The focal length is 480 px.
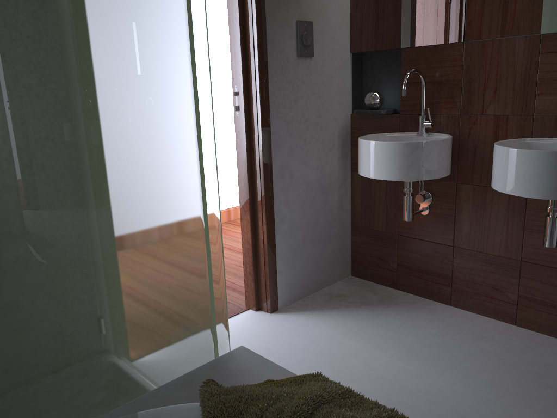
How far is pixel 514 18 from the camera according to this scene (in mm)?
1971

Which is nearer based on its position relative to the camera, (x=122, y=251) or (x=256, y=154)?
(x=122, y=251)

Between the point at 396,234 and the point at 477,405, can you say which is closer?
the point at 477,405

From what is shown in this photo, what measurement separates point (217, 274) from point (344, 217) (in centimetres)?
165

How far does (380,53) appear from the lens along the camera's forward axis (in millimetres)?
2580

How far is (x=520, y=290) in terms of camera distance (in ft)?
7.12

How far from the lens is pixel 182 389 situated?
109 cm

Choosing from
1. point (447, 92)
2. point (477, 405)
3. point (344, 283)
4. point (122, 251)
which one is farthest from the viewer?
point (344, 283)

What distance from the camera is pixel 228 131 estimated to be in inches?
160

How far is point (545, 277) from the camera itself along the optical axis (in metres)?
2.08

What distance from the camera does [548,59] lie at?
191cm

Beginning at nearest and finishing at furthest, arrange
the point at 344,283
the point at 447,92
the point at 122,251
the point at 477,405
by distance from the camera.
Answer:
the point at 122,251 → the point at 477,405 → the point at 447,92 → the point at 344,283

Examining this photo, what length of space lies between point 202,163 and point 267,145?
1.17 metres

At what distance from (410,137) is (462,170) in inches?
11.1

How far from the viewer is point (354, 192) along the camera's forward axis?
2.74 m

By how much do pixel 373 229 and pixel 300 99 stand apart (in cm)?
84

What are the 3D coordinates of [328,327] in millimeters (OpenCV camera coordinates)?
(235, 561, 2275)

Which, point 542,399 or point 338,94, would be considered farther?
point 338,94

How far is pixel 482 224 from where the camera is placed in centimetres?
224

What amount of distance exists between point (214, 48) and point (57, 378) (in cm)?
332

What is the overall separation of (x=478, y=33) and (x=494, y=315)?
1.29 metres

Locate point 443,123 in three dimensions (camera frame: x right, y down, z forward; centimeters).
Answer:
(78, -40, 228)

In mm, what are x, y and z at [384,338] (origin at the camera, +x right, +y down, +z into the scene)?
(473, 581, 2159)
